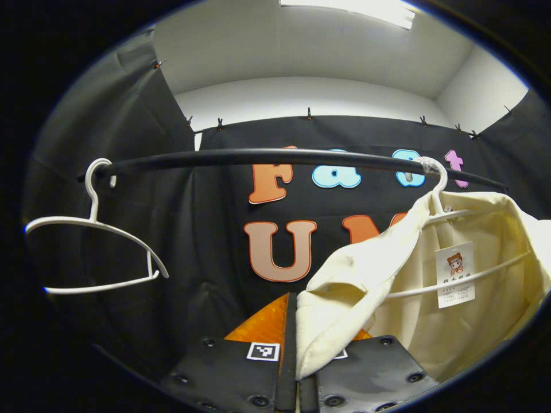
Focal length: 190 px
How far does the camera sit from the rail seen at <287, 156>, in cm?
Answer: 16.9 cm, roughly.
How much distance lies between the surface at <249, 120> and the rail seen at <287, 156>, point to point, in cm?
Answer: It comes to 104.5 cm.
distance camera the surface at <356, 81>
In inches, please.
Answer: 60.8 in, roughly.
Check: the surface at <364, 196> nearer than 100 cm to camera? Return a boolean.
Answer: true
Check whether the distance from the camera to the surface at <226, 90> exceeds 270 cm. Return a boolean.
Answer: false
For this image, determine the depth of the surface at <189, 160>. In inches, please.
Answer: Close to 6.4 in.
